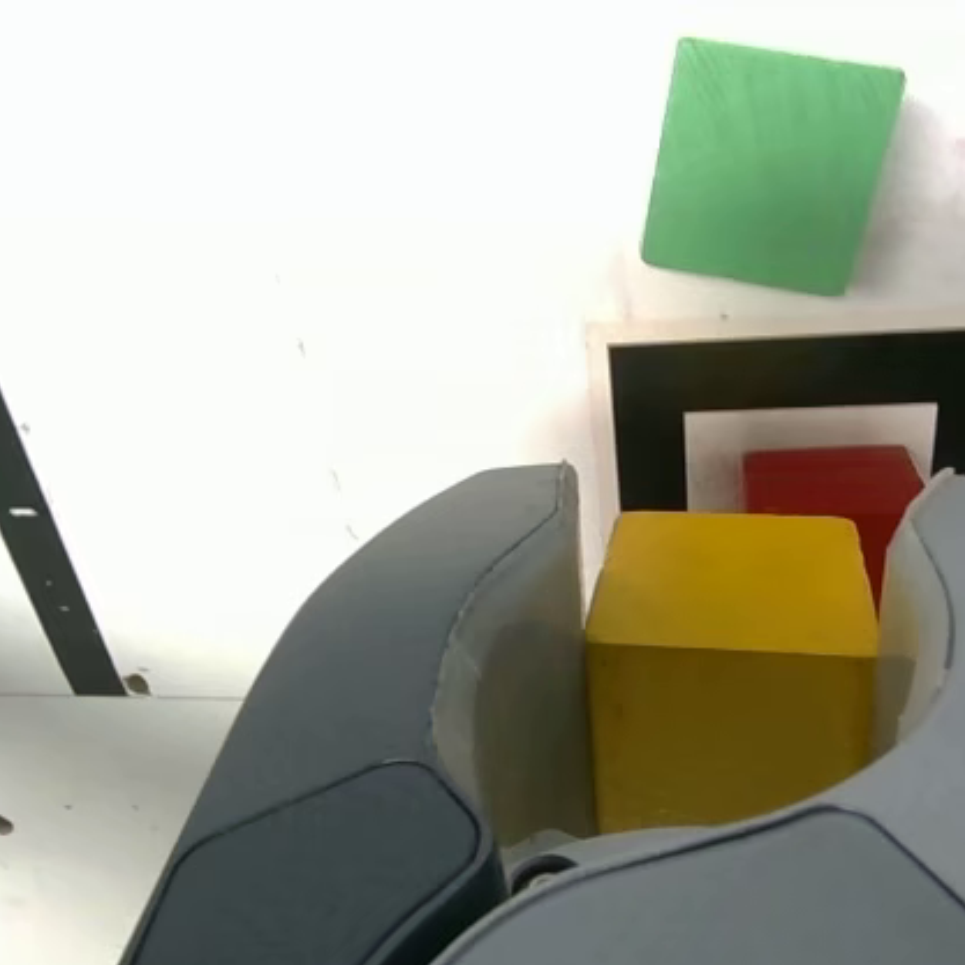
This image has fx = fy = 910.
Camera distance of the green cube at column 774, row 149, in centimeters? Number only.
16.1

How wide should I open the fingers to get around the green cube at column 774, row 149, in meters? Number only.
0.040

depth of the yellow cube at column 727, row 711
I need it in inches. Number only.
4.8

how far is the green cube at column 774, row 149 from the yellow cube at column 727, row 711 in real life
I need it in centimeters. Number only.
10.2

